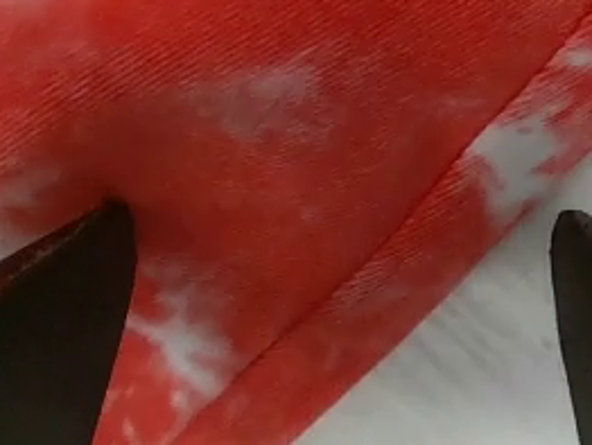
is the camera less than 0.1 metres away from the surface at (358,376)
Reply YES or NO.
NO
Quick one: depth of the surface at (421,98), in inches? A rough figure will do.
approximately 5 inches
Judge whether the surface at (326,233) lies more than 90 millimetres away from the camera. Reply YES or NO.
YES
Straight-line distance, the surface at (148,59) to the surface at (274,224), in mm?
approximately 33 millimetres
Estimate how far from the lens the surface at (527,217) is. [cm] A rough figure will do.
approximately 15 centimetres
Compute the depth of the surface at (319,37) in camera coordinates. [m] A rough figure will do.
approximately 0.13 metres
